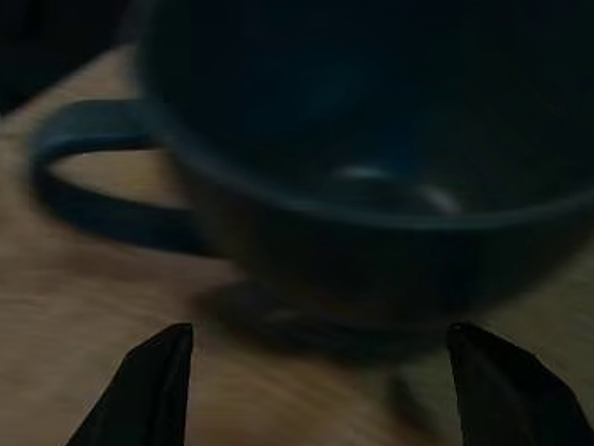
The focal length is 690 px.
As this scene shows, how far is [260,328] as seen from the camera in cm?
15.2

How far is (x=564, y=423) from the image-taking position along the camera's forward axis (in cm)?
8.1

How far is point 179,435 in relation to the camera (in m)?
0.091

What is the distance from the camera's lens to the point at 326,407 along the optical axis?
138mm

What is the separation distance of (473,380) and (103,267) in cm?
9.3

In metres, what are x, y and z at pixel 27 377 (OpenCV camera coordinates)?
(-0.055, 0.031, 0.134)

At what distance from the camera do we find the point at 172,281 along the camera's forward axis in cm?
15.9

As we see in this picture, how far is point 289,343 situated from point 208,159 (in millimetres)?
63

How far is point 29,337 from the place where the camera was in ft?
0.463

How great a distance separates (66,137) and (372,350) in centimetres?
7.8

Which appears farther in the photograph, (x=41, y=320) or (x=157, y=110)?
(x=41, y=320)

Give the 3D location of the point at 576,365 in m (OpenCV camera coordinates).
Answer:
(0.059, 0.030, 0.147)

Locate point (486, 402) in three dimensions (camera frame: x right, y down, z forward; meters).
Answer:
(0.026, 0.024, 0.094)

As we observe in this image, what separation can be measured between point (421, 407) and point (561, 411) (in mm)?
60

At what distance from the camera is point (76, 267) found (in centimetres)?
15.7

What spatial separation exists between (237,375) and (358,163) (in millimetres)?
61

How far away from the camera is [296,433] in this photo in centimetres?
13.3

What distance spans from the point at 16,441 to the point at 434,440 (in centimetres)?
8.1

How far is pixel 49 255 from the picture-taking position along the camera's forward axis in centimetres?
15.9

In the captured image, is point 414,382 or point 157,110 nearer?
point 157,110

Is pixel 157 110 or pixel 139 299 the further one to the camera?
pixel 139 299
